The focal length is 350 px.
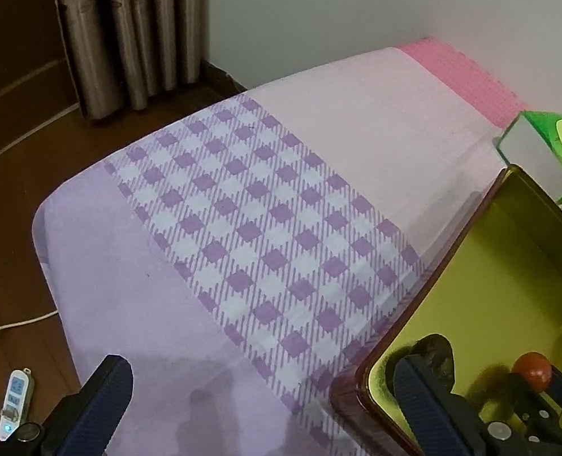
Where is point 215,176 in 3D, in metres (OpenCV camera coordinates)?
(-0.047, -0.037, 0.247)

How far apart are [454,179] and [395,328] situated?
0.628 ft

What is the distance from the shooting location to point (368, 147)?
287 mm

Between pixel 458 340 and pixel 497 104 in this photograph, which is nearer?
pixel 458 340

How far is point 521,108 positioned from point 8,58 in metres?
1.207

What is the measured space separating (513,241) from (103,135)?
1061 millimetres

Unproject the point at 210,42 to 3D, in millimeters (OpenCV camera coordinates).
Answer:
(-215, -596, 978)

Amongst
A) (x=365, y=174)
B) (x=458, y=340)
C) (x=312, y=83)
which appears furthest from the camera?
(x=312, y=83)

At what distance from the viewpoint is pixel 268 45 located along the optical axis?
2.662 feet

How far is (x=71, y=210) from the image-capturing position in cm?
21.4

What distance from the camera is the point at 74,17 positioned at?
2.075 feet

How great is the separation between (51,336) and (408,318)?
0.779 m

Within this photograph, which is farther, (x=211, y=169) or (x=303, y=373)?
(x=211, y=169)

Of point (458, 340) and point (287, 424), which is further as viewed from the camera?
point (458, 340)

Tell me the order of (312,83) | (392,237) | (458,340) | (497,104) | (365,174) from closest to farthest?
1. (458,340)
2. (392,237)
3. (365,174)
4. (312,83)
5. (497,104)

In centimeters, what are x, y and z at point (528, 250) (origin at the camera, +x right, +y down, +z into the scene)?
(22.6, 1.5, 25.9)

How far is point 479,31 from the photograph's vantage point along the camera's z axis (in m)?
0.419

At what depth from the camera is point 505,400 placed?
0.614ft

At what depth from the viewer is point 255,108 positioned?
290mm

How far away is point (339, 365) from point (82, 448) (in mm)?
153

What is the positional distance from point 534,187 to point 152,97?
111.1 centimetres

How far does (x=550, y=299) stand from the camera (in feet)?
0.780

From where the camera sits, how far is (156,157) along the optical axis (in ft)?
0.813
